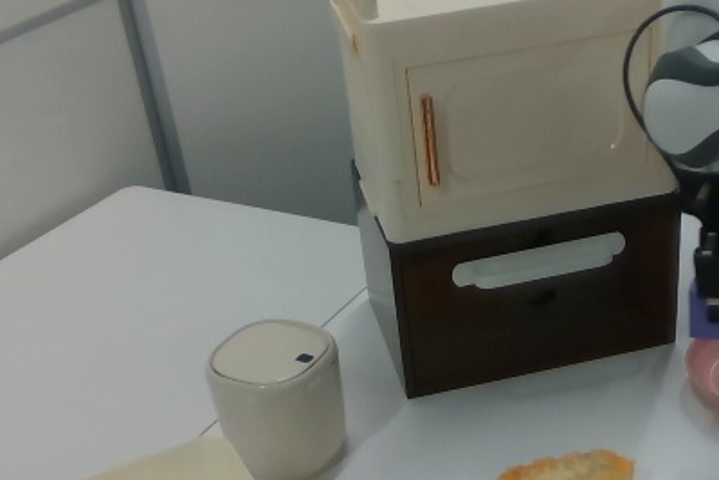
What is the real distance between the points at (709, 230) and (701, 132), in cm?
21.3
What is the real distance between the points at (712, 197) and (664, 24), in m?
0.178
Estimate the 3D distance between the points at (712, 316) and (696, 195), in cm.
13.9
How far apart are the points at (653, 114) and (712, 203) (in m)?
0.183
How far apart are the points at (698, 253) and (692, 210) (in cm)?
4.7
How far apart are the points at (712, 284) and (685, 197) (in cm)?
9.5
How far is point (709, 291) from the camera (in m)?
1.124
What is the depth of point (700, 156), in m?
0.939
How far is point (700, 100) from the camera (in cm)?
90.1
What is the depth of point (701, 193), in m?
1.093
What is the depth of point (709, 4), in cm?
98.7
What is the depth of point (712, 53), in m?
0.920
